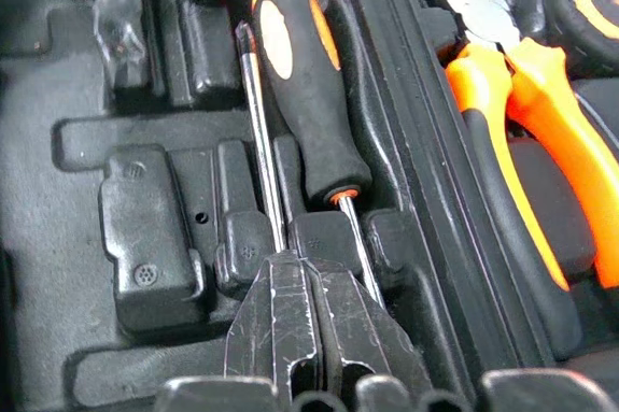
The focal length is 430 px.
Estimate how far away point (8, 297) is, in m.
0.115
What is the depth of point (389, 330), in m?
0.071
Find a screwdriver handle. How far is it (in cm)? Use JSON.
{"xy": [293, 34], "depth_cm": 13.3}
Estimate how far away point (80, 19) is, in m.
0.145
